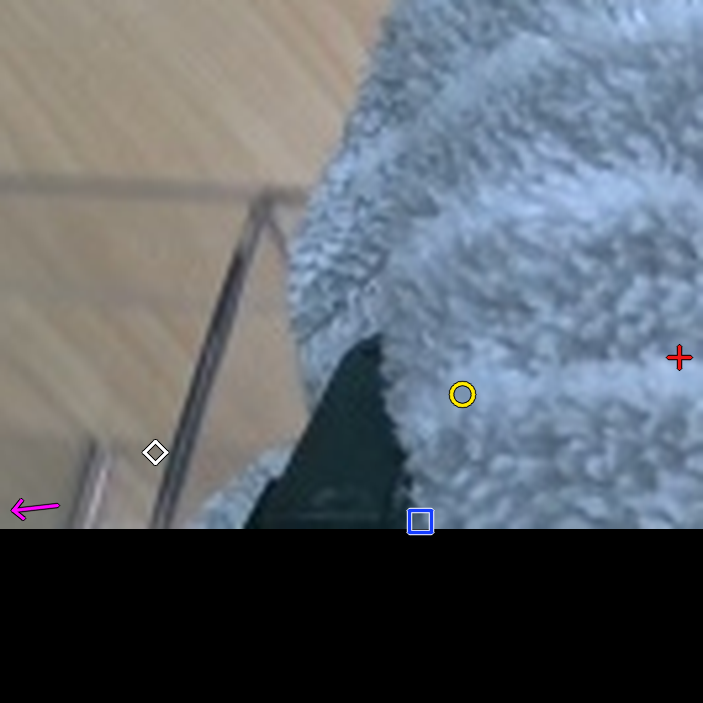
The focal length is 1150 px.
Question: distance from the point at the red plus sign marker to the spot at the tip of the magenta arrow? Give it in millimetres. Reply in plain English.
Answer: I'd say 283 mm.

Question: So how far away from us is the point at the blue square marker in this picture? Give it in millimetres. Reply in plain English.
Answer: 76 mm.

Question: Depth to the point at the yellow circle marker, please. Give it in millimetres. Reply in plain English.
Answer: Maybe 78 mm.

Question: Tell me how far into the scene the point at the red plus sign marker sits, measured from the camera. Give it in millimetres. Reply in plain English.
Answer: Around 72 mm.

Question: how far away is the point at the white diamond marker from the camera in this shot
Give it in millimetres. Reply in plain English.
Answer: Its depth is about 326 mm.

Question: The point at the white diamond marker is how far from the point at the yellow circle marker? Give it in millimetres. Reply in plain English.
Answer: I'd say 258 mm.

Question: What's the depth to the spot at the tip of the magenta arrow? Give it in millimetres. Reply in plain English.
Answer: That's 325 mm.

